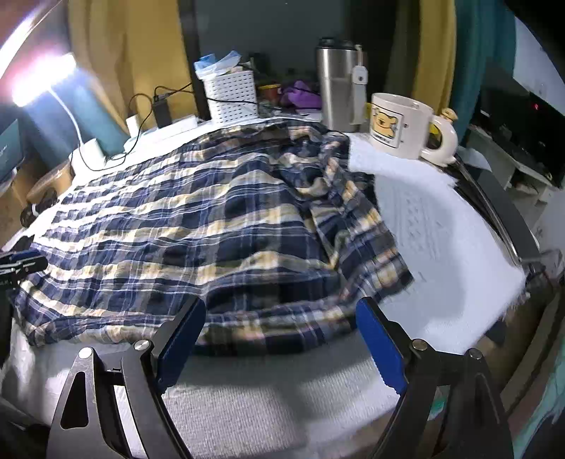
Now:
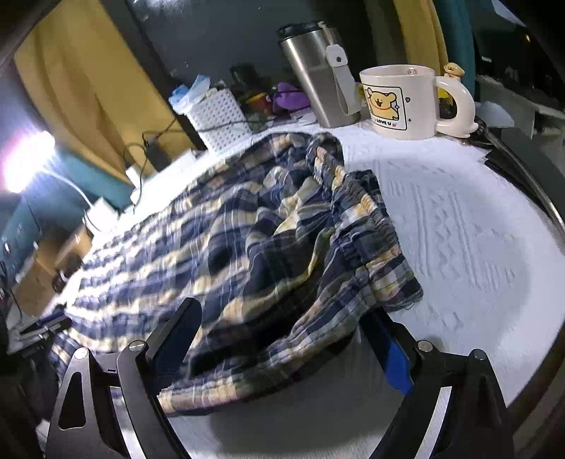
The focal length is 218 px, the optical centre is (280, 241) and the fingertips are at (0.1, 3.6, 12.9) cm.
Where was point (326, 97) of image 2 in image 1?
[338, 105]
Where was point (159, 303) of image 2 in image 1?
[163, 236]
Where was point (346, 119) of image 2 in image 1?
[348, 127]
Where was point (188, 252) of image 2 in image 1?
[200, 197]
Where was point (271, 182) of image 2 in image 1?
[287, 163]
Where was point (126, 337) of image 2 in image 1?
[116, 264]
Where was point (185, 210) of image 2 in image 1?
[196, 162]
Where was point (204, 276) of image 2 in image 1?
[219, 220]
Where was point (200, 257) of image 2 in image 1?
[213, 202]
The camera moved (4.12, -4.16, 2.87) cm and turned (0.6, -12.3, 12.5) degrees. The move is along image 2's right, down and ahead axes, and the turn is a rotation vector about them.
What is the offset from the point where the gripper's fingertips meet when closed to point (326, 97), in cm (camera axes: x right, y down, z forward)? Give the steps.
In image 1: (338, 105)
Lens distortion: too large to triangulate
Depth by eye ≈ 24.5 cm
Right of the camera ≈ 6.3 cm
Down from the camera ≈ -19.7 cm
From the fingertips = (right, down, depth) - fingertips = (6.3, -19.7, 24.5) - (0.1, 3.6, 12.9) = (6.2, -23.3, 11.6) cm
Would closing now pinch that exact spot? no
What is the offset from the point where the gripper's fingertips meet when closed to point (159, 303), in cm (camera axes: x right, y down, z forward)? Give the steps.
In image 1: (163, 236)
Lens distortion: too large to triangulate
Depth by eye ≈ 16.0 cm
Right of the camera ≈ -10.3 cm
Down from the camera ≈ 5.3 cm
From the fingertips = (right, down, depth) - fingertips = (-10.3, 5.3, 16.0) - (0.1, 3.6, 12.9) = (-10.4, 1.7, 3.1) cm
Would closing now pinch that exact spot? no
